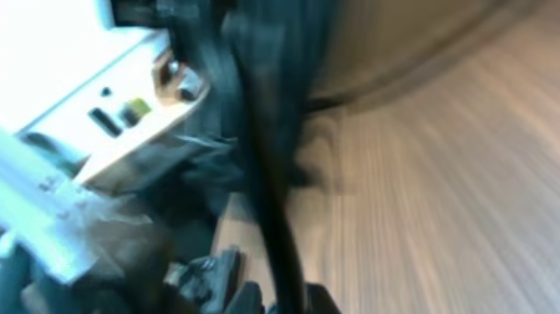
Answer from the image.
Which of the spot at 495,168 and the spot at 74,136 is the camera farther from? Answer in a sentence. The more distant is the spot at 74,136.
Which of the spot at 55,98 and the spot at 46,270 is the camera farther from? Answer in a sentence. The more distant is the spot at 55,98.
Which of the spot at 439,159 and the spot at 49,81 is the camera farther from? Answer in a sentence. The more distant is the spot at 49,81.
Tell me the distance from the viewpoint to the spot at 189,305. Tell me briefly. Estimated at 18.2 in.
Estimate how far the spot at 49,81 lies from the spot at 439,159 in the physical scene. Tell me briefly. Roughly 94.9 in.
